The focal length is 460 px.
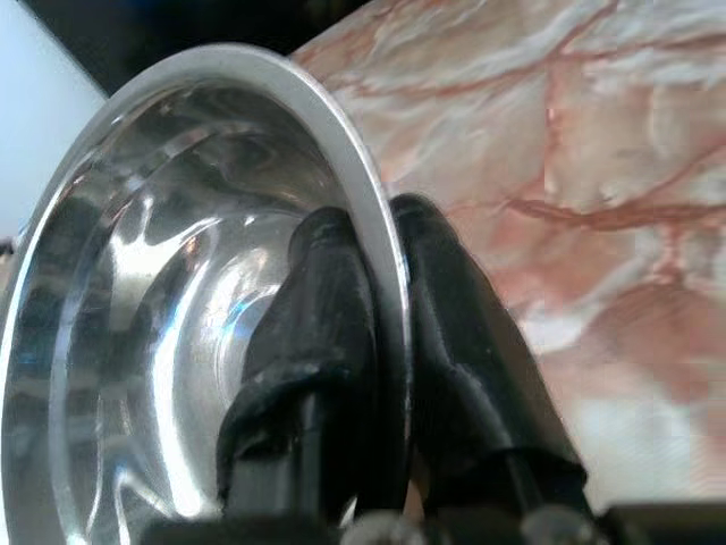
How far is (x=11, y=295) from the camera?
0.14 meters

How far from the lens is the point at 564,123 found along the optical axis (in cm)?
23.7

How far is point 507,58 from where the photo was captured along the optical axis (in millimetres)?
331

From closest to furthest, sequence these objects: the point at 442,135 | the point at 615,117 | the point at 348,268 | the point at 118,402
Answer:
1. the point at 348,268
2. the point at 118,402
3. the point at 615,117
4. the point at 442,135

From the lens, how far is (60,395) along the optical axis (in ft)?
0.49

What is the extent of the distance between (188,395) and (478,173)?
179 millimetres

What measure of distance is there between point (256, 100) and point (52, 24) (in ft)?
3.23

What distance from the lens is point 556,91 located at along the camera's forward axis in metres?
0.26

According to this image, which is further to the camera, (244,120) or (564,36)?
(564,36)

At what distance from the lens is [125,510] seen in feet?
0.45

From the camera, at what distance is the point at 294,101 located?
3.33 inches

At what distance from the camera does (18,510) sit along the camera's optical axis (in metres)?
0.13

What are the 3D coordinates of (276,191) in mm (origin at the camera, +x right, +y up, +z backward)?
(-25, 21, -130)

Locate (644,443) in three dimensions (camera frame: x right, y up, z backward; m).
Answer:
(0.075, -0.047, -0.121)

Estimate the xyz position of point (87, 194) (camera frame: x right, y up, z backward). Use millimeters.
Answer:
(-88, 23, -144)

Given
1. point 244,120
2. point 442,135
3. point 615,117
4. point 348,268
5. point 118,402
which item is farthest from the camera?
point 442,135

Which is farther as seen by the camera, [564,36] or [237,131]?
[564,36]

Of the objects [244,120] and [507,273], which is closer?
[244,120]

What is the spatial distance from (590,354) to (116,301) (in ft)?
0.52

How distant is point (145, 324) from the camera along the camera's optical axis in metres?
0.15

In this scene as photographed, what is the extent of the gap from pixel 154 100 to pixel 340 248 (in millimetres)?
83

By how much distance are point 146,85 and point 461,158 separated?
184mm
